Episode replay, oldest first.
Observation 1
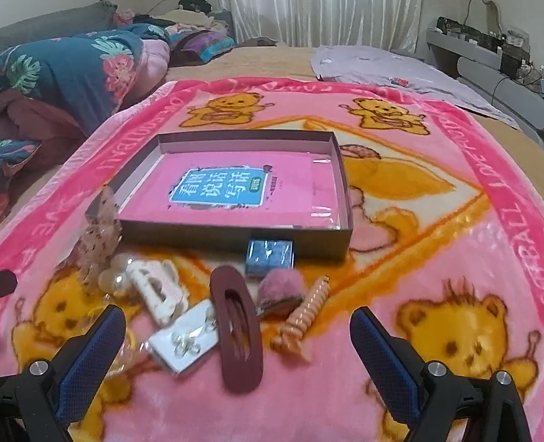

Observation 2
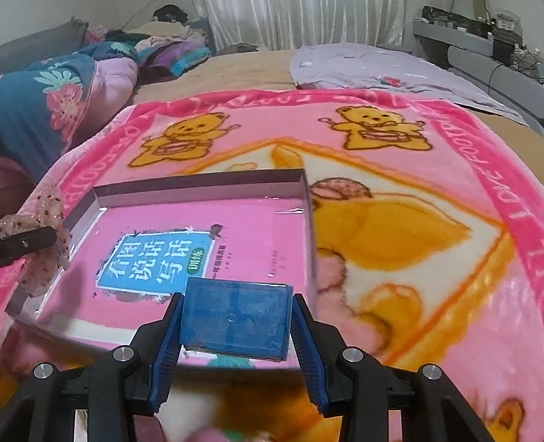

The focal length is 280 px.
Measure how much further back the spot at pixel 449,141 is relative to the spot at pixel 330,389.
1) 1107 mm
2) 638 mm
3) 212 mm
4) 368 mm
4
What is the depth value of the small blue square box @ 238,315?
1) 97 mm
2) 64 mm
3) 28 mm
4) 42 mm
1
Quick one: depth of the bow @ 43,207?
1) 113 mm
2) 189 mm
2
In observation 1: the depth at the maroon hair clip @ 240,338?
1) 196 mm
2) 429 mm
1
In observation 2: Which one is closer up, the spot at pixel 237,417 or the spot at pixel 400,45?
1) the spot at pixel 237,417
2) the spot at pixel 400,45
1
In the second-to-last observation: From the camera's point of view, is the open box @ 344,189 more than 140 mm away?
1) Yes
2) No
1
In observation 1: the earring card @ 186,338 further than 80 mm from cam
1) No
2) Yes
2
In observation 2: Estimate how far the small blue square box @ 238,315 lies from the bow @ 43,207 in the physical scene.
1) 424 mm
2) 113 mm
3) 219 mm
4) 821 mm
3
